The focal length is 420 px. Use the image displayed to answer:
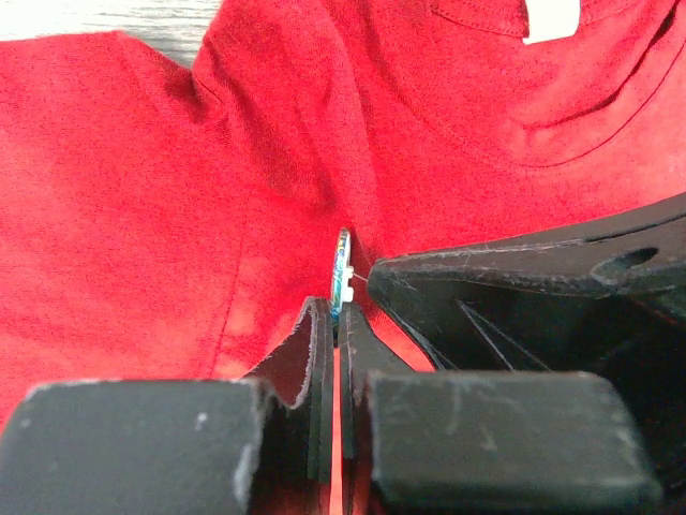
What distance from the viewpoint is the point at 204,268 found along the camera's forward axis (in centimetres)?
18.6

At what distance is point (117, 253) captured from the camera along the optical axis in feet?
0.571

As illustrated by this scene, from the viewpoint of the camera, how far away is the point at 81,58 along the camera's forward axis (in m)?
0.154

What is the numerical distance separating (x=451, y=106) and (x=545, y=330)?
134mm

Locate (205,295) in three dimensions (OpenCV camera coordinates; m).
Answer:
(-0.062, 0.016, 0.189)

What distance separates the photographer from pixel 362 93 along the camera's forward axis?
18.0cm

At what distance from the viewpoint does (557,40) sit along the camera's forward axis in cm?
19.3

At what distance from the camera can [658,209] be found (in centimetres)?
7.8

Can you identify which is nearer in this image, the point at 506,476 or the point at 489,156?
the point at 506,476

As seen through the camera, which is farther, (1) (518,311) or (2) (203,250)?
(2) (203,250)

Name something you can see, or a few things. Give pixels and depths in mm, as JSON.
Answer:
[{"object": "tiny pale grey-green round brooch", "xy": [343, 268], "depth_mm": 127}]

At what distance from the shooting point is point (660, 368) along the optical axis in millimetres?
70

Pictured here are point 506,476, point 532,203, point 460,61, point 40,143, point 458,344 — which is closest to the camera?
point 506,476

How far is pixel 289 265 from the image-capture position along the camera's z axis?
0.190 meters

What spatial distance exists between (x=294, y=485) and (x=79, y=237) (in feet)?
0.505

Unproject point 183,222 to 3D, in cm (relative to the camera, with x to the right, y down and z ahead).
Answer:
(-6.8, -1.6, 17.8)

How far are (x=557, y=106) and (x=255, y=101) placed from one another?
147 millimetres

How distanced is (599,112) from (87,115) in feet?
0.766
